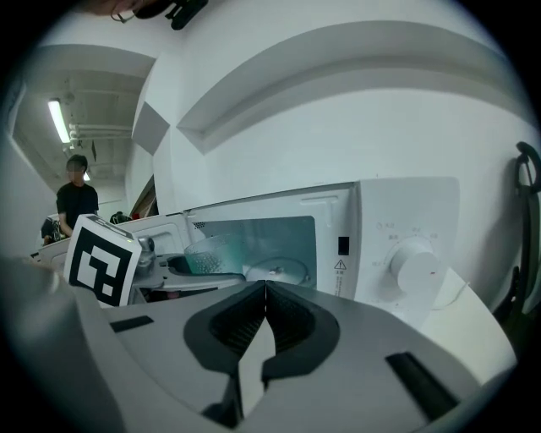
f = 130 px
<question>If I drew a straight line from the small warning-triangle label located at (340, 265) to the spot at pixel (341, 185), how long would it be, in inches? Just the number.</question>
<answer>3.5</answer>
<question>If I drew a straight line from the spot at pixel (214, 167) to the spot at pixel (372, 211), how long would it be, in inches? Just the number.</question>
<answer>27.6</answer>
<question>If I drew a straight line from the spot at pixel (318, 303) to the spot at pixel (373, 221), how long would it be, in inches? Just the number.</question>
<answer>2.8</answer>
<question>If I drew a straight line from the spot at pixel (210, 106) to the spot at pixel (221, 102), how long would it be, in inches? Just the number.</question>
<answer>2.0</answer>
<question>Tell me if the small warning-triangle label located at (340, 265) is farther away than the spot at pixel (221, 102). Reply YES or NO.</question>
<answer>NO</answer>
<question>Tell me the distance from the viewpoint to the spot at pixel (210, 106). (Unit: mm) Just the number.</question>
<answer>444</answer>
